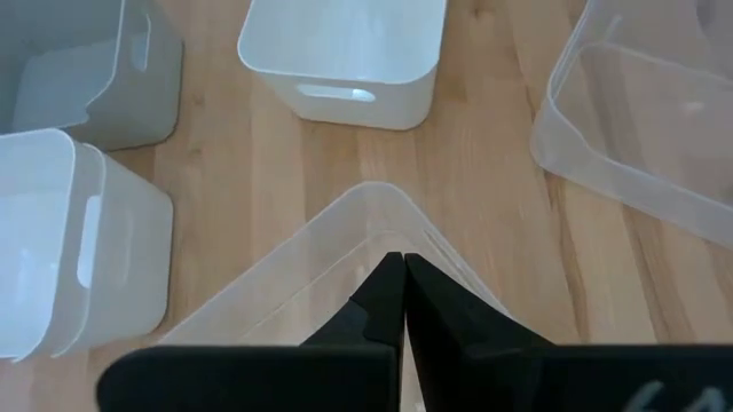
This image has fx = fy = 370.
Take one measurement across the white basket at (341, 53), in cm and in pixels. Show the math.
Physical size ≈ 13.1 cm
Edges: (245, 64), (436, 64)
Size in pixels = 436 - 245 = 191 px
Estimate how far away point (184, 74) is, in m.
0.358
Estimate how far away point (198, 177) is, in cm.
32.7
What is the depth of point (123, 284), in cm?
25.1
